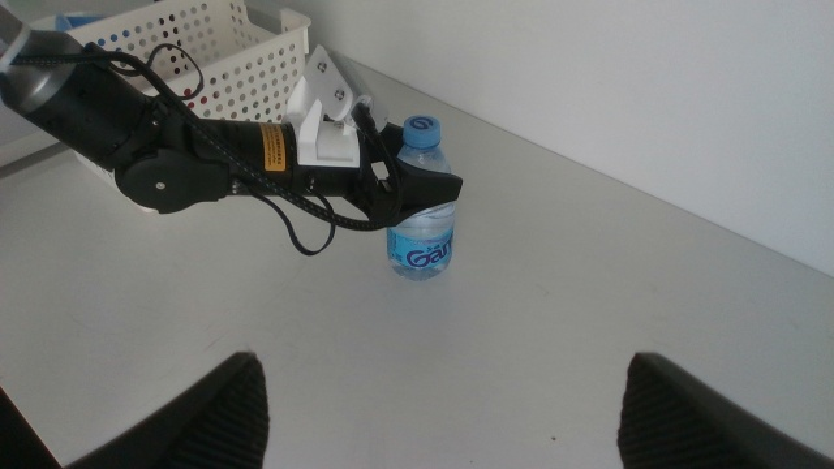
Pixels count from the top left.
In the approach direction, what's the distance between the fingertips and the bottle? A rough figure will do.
40 centimetres.
